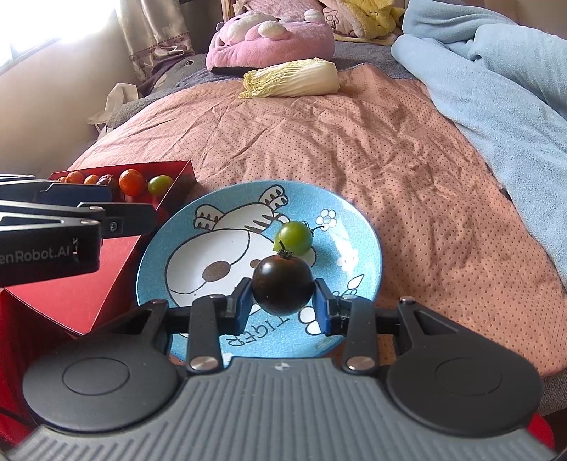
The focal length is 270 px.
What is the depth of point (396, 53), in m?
0.619
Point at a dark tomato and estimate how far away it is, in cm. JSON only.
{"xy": [282, 285], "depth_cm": 12.7}
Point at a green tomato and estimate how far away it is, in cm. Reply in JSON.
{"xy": [294, 238], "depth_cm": 22.1}
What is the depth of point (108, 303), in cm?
17.4
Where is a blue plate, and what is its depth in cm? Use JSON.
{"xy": [358, 227], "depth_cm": 22.5}
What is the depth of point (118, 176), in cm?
34.3
